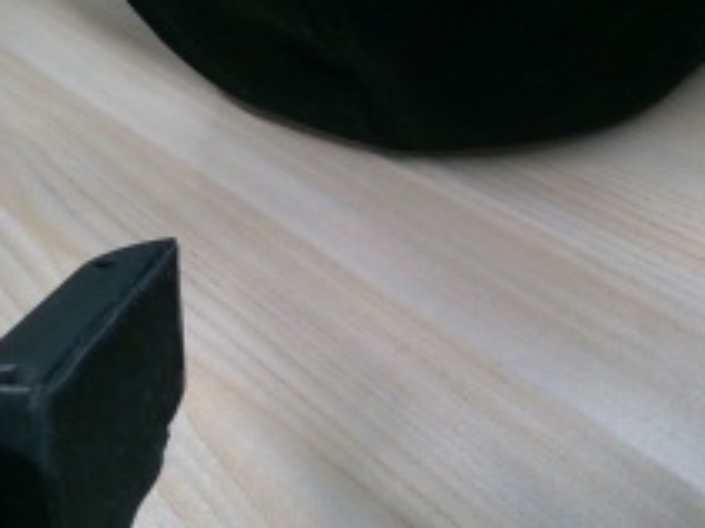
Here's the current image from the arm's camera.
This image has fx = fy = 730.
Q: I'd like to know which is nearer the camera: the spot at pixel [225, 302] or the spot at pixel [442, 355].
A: The spot at pixel [442, 355]
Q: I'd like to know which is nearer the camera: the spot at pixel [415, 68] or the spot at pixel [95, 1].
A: The spot at pixel [415, 68]
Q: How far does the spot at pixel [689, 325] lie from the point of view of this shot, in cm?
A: 13.0 cm
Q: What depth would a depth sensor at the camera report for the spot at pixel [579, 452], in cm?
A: 12.2 cm
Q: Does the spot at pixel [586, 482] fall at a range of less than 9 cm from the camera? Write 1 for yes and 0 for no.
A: 0
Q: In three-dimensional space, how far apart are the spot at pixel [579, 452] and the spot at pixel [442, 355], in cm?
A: 3.1 cm
